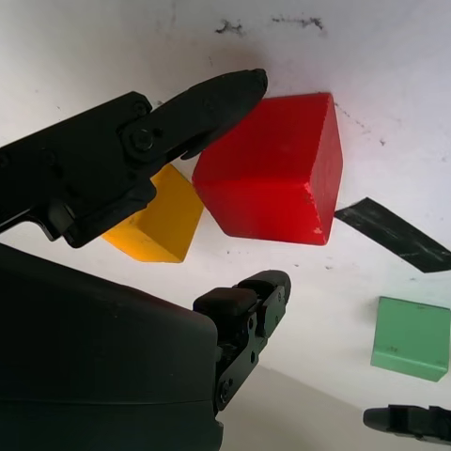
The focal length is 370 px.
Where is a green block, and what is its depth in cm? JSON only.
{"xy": [411, 338], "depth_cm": 27.2}
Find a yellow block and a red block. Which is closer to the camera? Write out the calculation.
Yellow block: at (162, 220), depth ~ 22.2 cm
Red block: at (273, 168), depth ~ 13.5 cm
Depths: 13.5 < 22.2
Closer to the camera: red block
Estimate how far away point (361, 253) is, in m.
0.248
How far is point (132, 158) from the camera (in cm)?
8.9
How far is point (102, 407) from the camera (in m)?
0.066
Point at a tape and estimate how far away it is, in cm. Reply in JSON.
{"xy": [400, 236], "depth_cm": 21.5}
